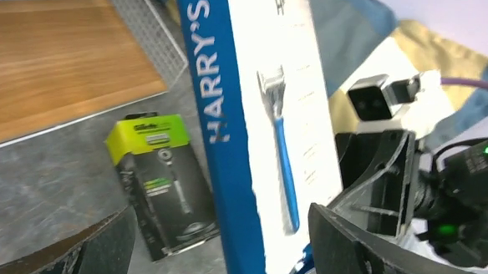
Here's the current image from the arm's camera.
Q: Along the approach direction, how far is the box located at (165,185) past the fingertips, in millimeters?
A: 175 mm
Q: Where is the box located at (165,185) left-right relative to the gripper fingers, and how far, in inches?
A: left: 2.9 in
